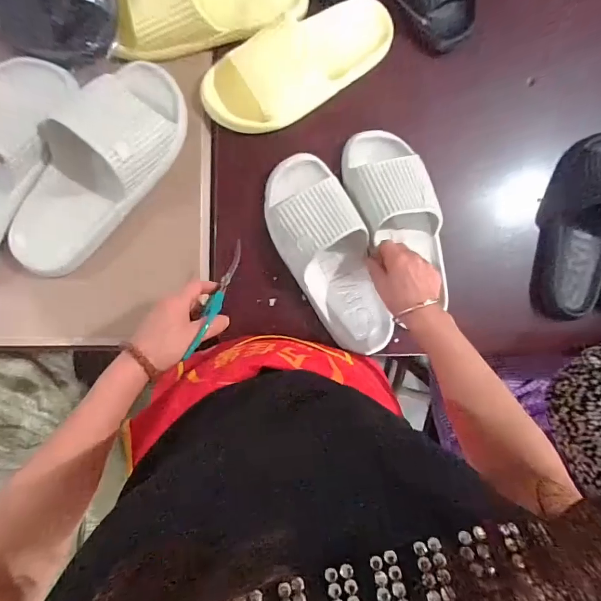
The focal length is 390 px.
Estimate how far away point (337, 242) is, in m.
0.465
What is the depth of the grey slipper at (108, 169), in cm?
45.1
